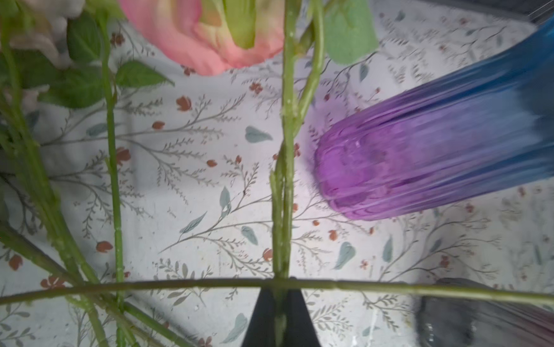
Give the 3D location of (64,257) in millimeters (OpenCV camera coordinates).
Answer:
(-157, 58, 161)

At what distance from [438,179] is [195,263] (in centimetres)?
20.5

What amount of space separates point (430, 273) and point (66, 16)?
0.463 meters

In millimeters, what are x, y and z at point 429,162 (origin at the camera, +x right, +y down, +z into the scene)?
(95, -6, 132)

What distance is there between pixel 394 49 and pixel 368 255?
0.935 feet

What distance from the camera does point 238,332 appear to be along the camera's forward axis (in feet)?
0.666

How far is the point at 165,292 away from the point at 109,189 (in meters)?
0.099

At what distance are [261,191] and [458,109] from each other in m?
0.171

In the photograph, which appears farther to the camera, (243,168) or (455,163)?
(243,168)

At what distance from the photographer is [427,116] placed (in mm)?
128

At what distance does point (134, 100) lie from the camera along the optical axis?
210 mm

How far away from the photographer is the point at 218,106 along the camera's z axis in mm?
232

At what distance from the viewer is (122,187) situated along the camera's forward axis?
19.5 centimetres

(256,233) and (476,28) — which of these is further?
(476,28)

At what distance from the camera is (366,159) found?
6.58 inches

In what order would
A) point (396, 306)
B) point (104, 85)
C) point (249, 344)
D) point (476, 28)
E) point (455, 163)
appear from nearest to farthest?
point (249, 344) < point (455, 163) < point (104, 85) < point (396, 306) < point (476, 28)

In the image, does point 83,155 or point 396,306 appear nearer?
point 83,155

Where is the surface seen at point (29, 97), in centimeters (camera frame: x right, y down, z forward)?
(-21.7, -6.3, 18.7)

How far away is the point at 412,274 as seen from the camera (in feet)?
0.870

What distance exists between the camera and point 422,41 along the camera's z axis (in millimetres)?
341

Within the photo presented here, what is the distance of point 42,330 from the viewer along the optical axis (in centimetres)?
16.7

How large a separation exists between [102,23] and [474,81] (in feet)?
0.959

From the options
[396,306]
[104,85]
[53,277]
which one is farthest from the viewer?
[396,306]
